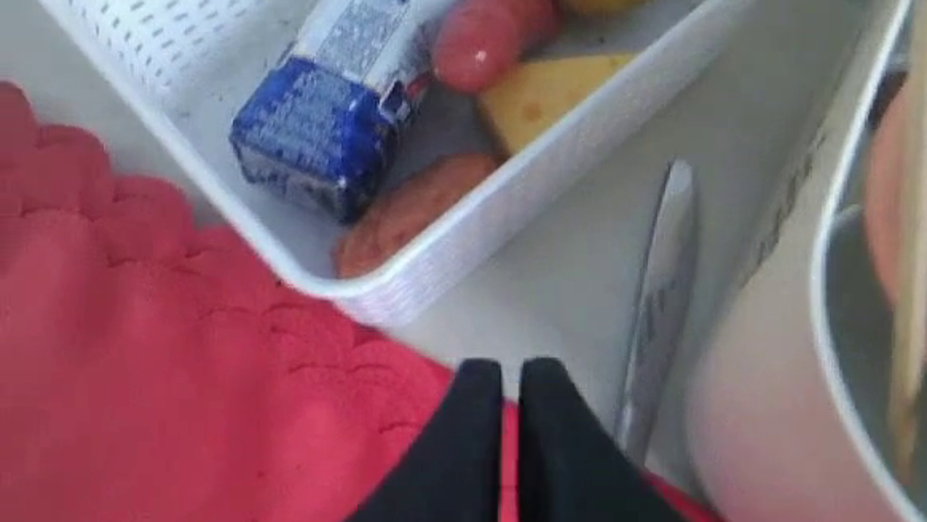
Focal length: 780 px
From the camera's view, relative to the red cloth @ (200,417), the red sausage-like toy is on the right.
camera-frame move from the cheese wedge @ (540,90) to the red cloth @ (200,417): 11.2 cm left, 11.0 cm down and 1.9 cm back
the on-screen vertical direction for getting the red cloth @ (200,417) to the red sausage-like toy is up
